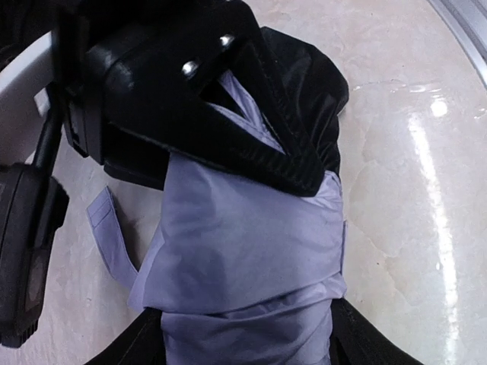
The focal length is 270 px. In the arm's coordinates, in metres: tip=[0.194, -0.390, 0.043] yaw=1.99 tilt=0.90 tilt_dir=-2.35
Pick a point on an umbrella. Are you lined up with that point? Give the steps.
Umbrella: at (243, 251)
Spot straight below the gripper: (247, 315)
Gap right in the picture ≈ 0.007 m
Gap up in the picture ≈ 0.023 m
Picture right, in the arm's axes = (cos(yaw), sin(yaw)) = (cos(1.99), sin(1.99)) = (-0.407, 0.913)
Picture up, in the arm's axes = (-sin(yaw), cos(yaw)) = (-0.913, -0.407)
Move = gap right × picture right + gap up × picture up = 0.007 × (-0.407, 0.913) + 0.023 × (-0.913, -0.407) = (-0.024, -0.003) m
Goal = tip + move = (0.194, -0.390) + (-0.024, -0.003) = (0.170, -0.393) m
Length of the move = √((-0.024)² + (-0.003)²) = 0.024 m
Lined up (within 0.02 m)? 0.024 ≥ 0.02, so no
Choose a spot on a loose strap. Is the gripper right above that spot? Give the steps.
Loose strap: at (106, 236)
Spot straight below the gripper: (247, 315)
Gap right in the picture ≈ -0.130 m
Gap up in the picture ≈ 0.043 m
Picture right, in the arm's axes = (cos(yaw), sin(yaw)) = (cos(1.99), sin(1.99)) = (-0.407, 0.913)
Picture up, in the arm's axes = (-sin(yaw), cos(yaw)) = (-0.913, -0.407)
Move = gap right × picture right + gap up × picture up = -0.130 × (-0.407, 0.913) + 0.043 × (-0.913, -0.407) = (0.014, -0.136) m
Goal = tip + move = (0.194, -0.390) + (0.014, -0.136) = (0.208, -0.526) m
Length of the move = √(0.014² + (-0.136)²) = 0.137 m
Lined up (within 0.02 m)? 0.137 ≥ 0.02, so no
